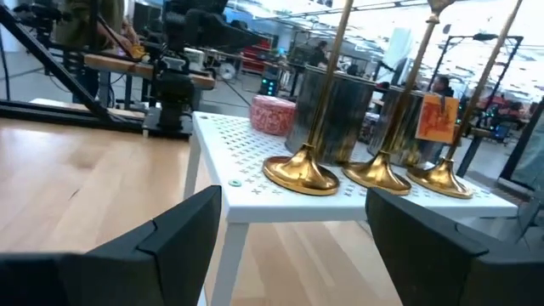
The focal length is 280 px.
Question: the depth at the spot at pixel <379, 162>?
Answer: 260 mm

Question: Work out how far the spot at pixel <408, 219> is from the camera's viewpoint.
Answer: 79 mm

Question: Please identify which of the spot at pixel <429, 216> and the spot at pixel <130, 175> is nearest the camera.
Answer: The spot at pixel <429, 216>

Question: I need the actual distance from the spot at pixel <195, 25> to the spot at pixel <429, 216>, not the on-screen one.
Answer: 538 mm

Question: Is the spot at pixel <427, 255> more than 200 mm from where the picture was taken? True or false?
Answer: False

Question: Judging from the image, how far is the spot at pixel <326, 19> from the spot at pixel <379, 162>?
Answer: 3434 mm

